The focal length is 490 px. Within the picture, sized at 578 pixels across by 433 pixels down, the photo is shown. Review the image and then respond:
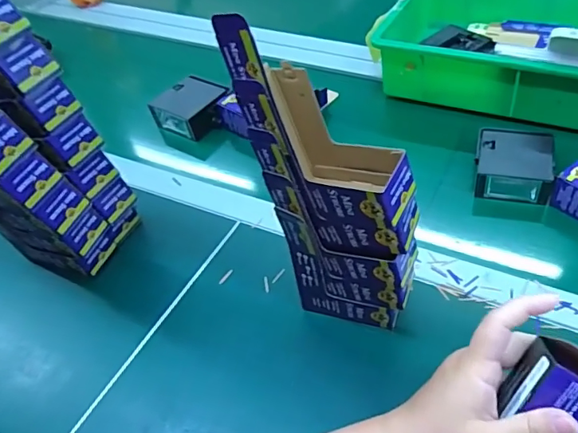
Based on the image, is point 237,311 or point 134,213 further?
point 134,213

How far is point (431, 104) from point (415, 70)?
59 mm

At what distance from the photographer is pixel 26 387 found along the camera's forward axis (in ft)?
1.665

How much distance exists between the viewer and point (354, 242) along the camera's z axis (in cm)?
39.1

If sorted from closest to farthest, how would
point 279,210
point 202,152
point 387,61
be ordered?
point 279,210 < point 387,61 < point 202,152

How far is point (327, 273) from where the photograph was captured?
0.438 metres

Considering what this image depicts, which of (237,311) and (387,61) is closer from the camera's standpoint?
(237,311)

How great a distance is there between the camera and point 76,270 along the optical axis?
0.570 m

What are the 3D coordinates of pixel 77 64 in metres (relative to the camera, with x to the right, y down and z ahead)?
(-0.454, -0.335, 1.171)

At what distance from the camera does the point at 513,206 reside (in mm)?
567

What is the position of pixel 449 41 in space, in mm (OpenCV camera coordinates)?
(251, -272, 734)

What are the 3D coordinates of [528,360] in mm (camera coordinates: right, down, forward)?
(159, 95, 303)

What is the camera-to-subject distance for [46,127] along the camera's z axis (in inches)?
19.40

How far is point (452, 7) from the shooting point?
826mm

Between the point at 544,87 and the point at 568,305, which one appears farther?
the point at 544,87

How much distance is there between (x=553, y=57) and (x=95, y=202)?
555 mm

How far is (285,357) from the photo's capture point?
1.610 ft

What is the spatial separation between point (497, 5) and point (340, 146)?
59.4 centimetres

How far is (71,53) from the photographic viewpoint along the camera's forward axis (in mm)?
1167

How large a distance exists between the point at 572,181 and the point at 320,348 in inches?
12.99

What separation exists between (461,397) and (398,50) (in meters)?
0.504

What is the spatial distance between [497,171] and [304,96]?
0.300 meters

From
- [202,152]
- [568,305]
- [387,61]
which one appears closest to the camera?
[568,305]
